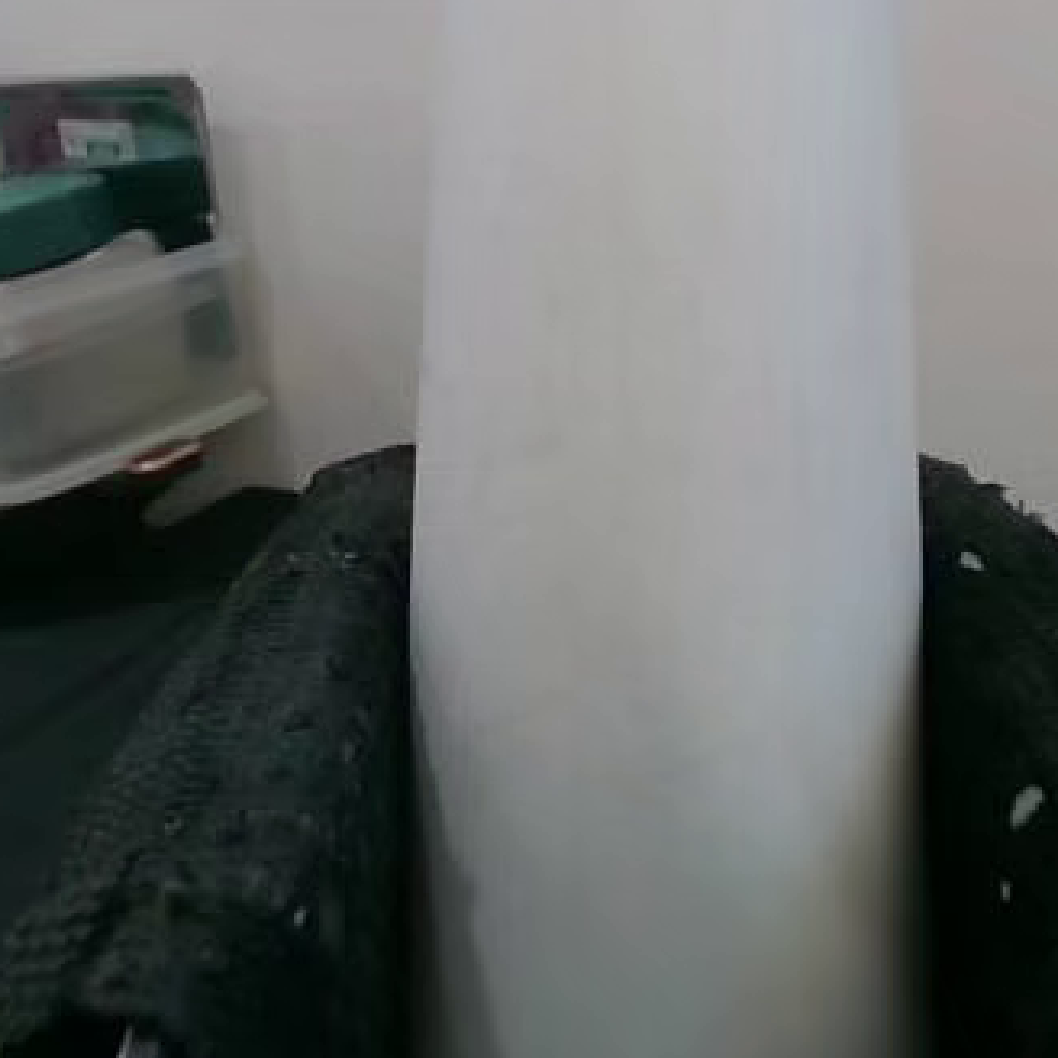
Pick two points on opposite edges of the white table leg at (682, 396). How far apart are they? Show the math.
Physical span ~ 2.8 cm
Opposite edges: (421, 399), (914, 394)
Span in pixels = sqrt((914 - 421)**2 + (399 - 394)**2) = 493 px
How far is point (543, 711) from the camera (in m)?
0.07
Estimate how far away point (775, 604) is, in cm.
6.7
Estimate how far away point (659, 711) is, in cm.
6.6
